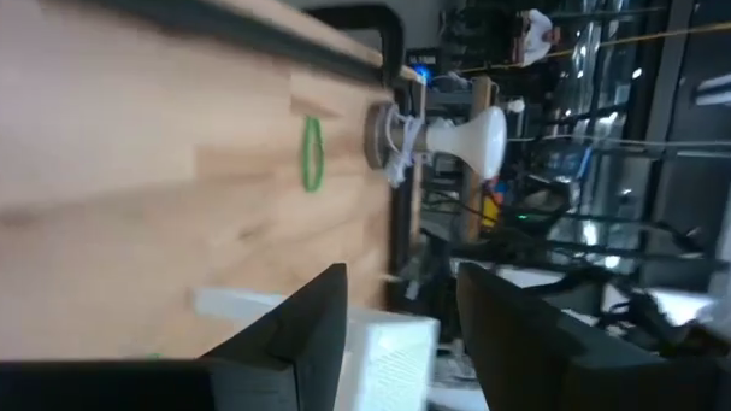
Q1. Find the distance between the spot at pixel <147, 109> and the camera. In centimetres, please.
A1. About 23.0 cm

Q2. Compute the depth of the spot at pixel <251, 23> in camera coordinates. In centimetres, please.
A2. About 28.8 cm

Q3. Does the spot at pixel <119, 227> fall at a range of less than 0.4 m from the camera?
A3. Yes

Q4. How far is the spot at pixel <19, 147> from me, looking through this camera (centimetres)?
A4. About 17.4 cm

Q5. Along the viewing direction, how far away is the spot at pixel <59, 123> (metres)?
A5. About 0.188 m

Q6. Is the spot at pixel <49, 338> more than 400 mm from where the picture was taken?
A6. No

